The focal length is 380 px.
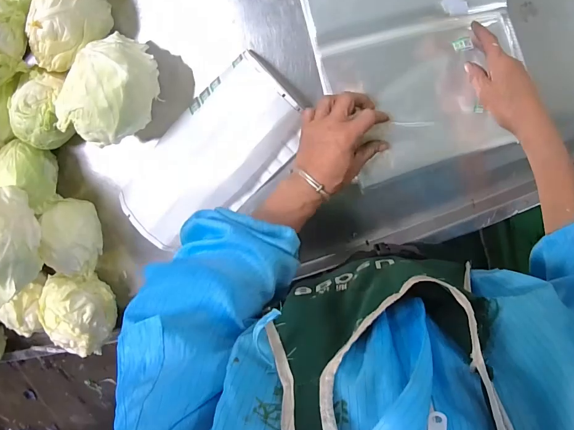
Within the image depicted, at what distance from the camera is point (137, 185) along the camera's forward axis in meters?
0.509

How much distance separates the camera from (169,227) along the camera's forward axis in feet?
1.651

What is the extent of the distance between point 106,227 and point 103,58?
0.274 metres

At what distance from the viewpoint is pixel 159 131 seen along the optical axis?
52.4 cm

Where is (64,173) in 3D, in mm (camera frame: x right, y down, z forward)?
(-375, -61, 552)

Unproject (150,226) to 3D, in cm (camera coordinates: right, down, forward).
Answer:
(-19.3, 1.8, 50.9)

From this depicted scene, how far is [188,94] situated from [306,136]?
0.183 m

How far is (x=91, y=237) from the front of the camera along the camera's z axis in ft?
1.638

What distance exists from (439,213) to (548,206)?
17.5 cm

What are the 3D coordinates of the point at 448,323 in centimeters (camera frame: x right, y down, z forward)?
(12.2, 8.6, 26.7)

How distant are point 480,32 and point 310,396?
0.406m

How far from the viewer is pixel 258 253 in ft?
1.184

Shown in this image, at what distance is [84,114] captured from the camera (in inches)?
15.19

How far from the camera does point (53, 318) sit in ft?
1.555

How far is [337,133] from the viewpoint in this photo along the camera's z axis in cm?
41.7

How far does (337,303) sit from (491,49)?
30.6 cm

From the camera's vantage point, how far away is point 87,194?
0.556 metres
